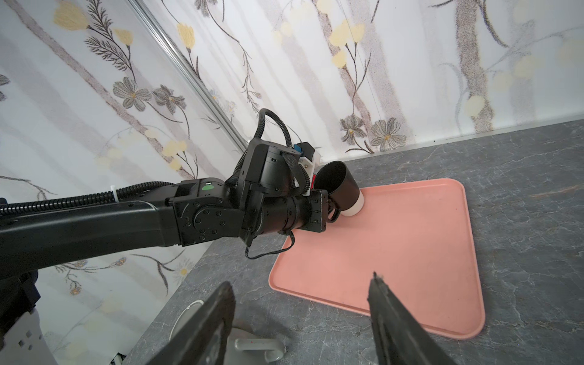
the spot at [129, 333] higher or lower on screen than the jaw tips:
lower
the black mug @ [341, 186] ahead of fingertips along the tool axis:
12.5 in
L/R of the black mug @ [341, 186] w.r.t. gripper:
right
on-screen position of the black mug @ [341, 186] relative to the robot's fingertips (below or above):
above
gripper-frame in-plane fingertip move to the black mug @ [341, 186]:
right 3.7 in / down 5.1 in
